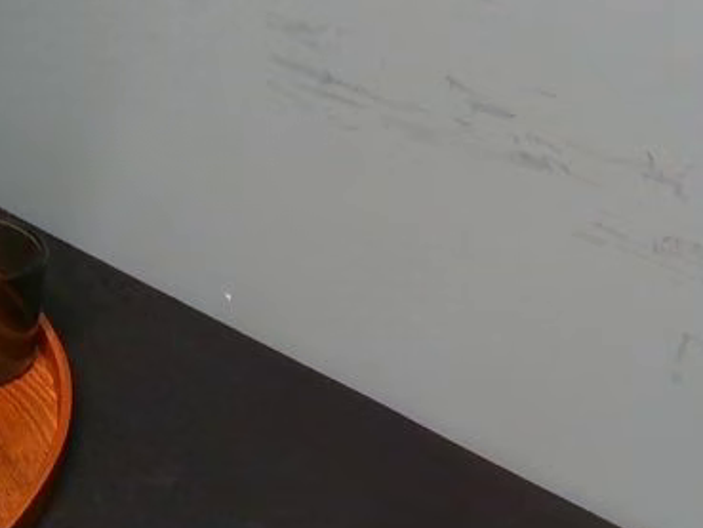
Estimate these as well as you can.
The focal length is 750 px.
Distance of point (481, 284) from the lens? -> 41.3 centimeters
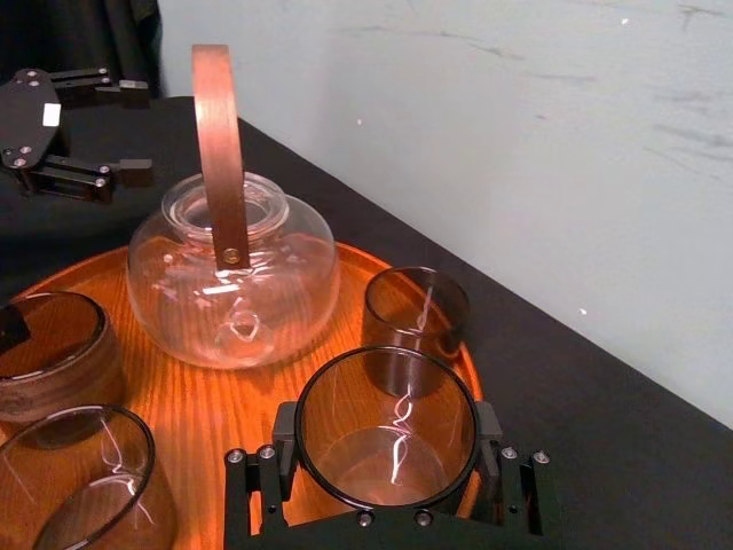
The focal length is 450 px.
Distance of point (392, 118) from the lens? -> 45.8 centimeters
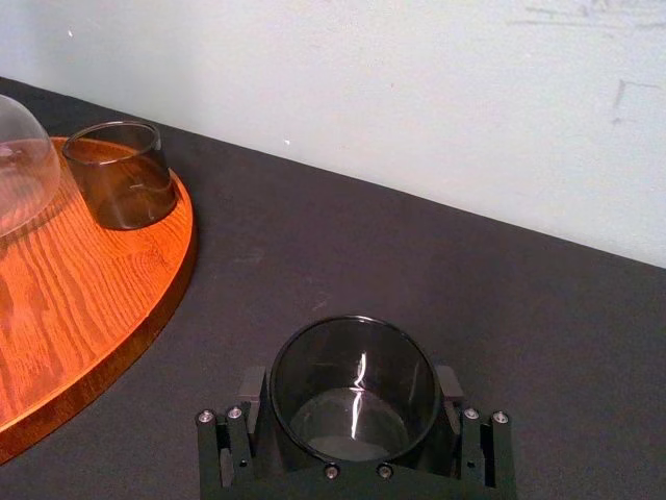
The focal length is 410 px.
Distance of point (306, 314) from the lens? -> 25.8 centimeters
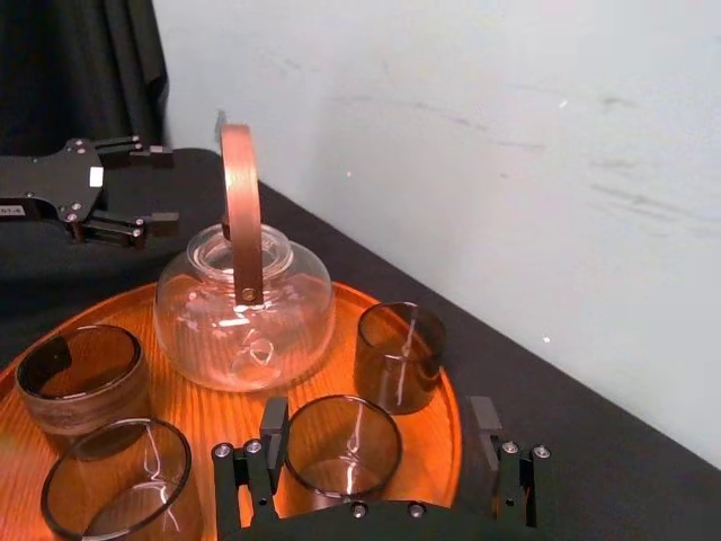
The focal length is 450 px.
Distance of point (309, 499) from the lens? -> 21.9 centimeters
